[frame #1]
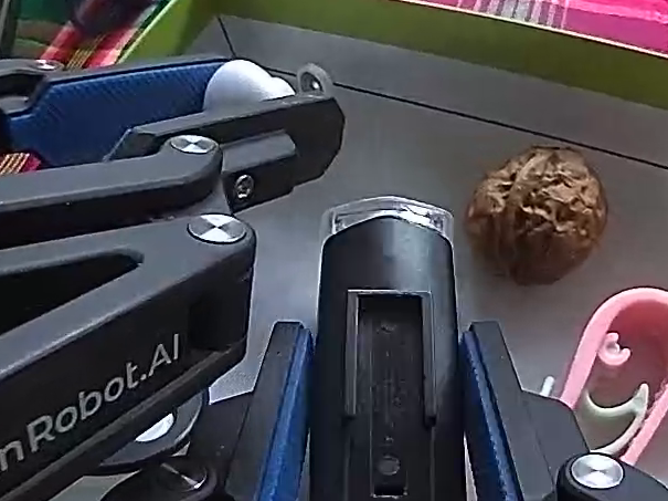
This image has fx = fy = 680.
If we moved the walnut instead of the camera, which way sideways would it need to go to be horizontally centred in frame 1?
Left
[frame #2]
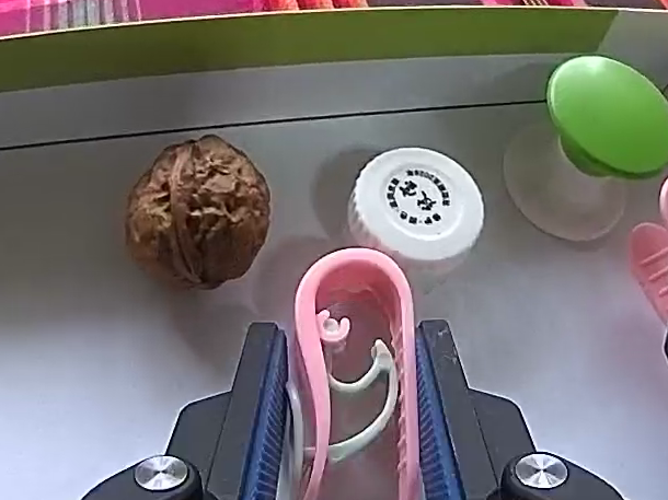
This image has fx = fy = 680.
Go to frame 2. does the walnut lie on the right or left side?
Left
